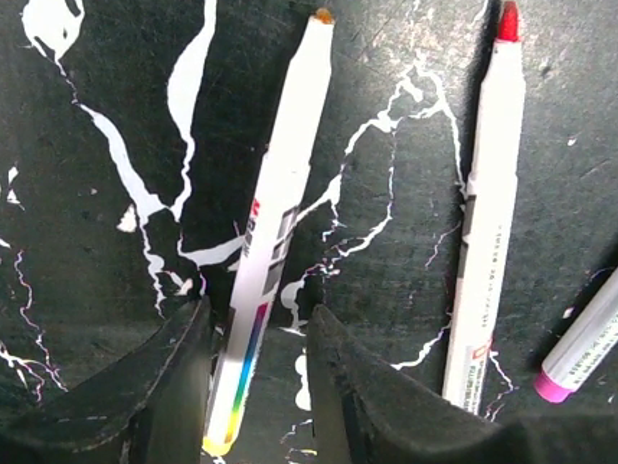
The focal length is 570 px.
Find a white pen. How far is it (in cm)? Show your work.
Pixel: (278, 192)
Edge pixels: (246, 226), (289, 237)
Span in pixels = √((289 - 246)² + (237 - 226)²) = 44 px
True span ≈ 1.0 cm
Depth = focal length × true span / span in pixels = 570 × 1.0 / 44 = 13.0 cm
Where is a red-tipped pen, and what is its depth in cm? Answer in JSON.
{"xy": [509, 29], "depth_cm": 10.2}
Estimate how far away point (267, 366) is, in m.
0.16
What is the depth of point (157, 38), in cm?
10.8
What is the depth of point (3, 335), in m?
0.15
